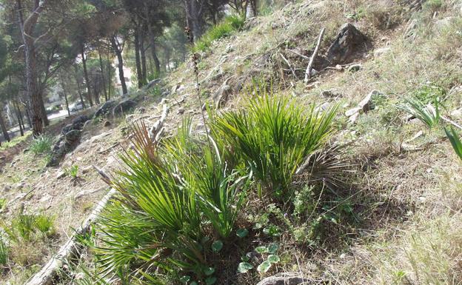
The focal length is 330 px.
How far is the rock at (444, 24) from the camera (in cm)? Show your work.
Edges: (435, 24), (453, 18)
Real size ≈ 23.6 cm
Apparent size = √((453 - 435)² + (24 - 18)²) = 19 px
Distance from the camera = focal length × real size / apparent size = 330 × 23.6 / 19 = 409.9 cm
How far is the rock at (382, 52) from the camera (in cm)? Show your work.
Edges: (373, 55), (390, 47)
Real size ≈ 26.4 cm
Apparent size = √((390 - 373)² + (55 - 47)²) = 19 px
Distance from the camera = focal length × real size / apparent size = 330 × 26.4 / 19 = 458.5 cm
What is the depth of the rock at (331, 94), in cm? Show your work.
Edges: (321, 94), (341, 94)
Real size ≈ 24.2 cm
Apparent size = 341 - 321 = 20 px
Distance from the camera = focal length × real size / apparent size = 330 × 24.2 / 20 = 399.3 cm
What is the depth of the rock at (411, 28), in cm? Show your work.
Edges: (415, 18), (406, 38)
Real size ≈ 30.4 cm
Apparent size = √((415 - 406)² + (38 - 18)²) = 22 px
Distance from the camera = focal length × real size / apparent size = 330 × 30.4 / 22 = 456.0 cm
